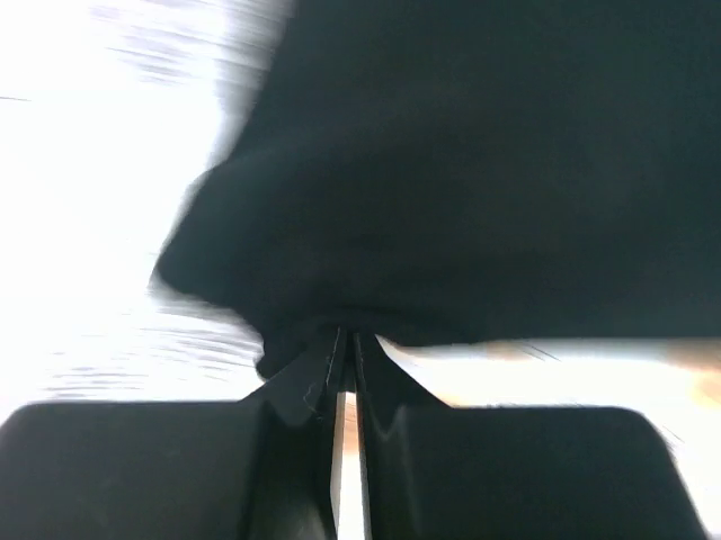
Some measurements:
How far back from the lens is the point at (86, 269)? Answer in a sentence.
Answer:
The camera is separated from the point at (86, 269) by 0.152 metres.
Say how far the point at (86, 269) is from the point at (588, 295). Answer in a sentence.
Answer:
The point at (86, 269) and the point at (588, 295) are 0.171 metres apart.
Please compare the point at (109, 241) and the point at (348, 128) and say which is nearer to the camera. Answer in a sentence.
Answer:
Checking the point at (109, 241) against the point at (348, 128), the one with less depth is the point at (348, 128).
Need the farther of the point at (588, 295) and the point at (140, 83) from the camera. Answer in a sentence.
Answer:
Checking the point at (588, 295) against the point at (140, 83), the farther from the camera turns out to be the point at (588, 295).
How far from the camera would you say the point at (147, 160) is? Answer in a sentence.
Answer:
The point at (147, 160) sits 0.129 metres from the camera.
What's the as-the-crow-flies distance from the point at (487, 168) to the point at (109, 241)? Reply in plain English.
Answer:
Straight-line distance, the point at (487, 168) to the point at (109, 241): 0.122 metres.
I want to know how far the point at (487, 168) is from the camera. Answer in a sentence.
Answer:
The camera's distance to the point at (487, 168) comes out to 0.127 metres.
